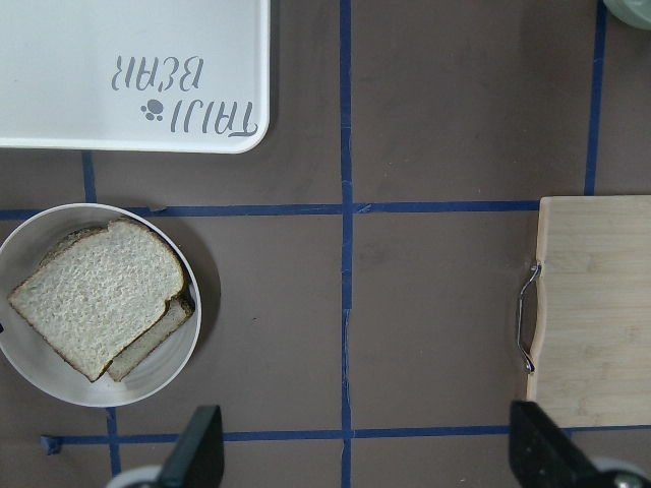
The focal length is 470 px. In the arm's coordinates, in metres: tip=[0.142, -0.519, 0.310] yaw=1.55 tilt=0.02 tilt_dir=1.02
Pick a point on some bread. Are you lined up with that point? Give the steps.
Bread: at (103, 289)
Spot straight below the gripper: (335, 271)
Gap right in the picture ≈ -0.214 m
Gap up in the picture ≈ -0.007 m
Picture right, in the arm's axes = (cos(yaw), sin(yaw)) = (cos(1.55), sin(1.55)) = (0.021, 1.000)
Picture up, in the arm's axes = (-sin(yaw), cos(yaw)) = (-1.000, 0.021)
Move = gap right · picture right + gap up · picture up = -0.214 · (0.021, 1.000) + (-0.007) · (-1.000, 0.021) = (0.003, -0.214) m
Goal = tip + move = (0.142, -0.519) + (0.003, -0.214) = (0.145, -0.733) m
Length of the move = √(0.003² + (-0.214)²) = 0.214 m
Lined up (within 0.02 m)? 0.214 ≥ 0.02, so no
